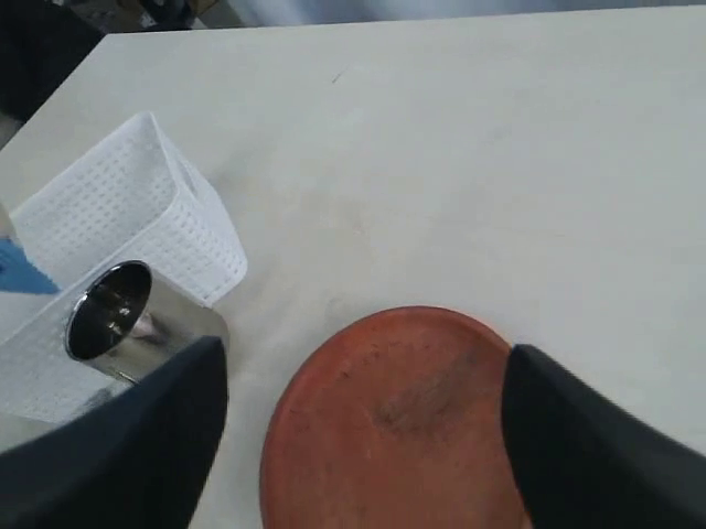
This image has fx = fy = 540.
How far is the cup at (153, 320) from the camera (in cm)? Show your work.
True size ≈ 6.7 cm
Edge pixels: (115, 377), (177, 287)
Apparent size = √((177 - 115)² + (377 - 287)²) = 109 px
Depth = focal length · true size / apparent size = 540 · 6.7 / 109 = 33.2 cm
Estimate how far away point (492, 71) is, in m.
0.403
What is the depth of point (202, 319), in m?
0.360
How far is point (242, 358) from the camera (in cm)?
37.0
